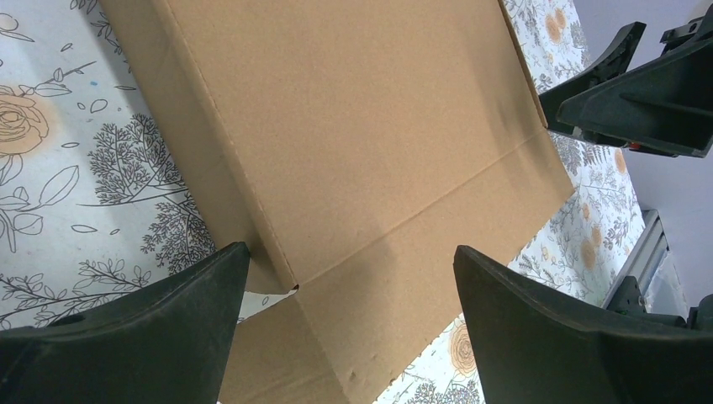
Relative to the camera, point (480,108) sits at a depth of 24 cm.
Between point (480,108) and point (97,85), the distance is 22 cm.
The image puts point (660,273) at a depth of 59 cm.
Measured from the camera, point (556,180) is 29 cm away.
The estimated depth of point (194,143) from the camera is 15 cm.
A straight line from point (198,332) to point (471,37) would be 25 cm long.
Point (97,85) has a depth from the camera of 17 cm.
